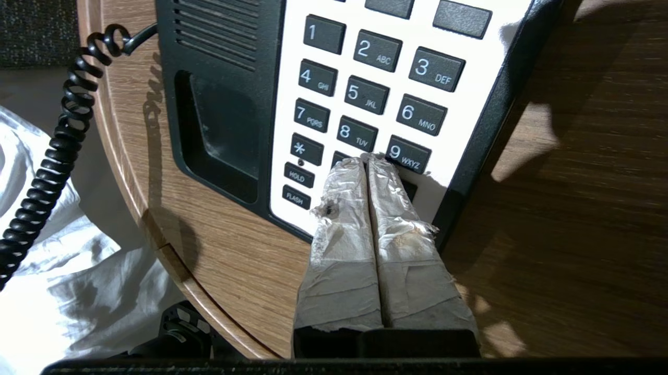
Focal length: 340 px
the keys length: 0.6 inches
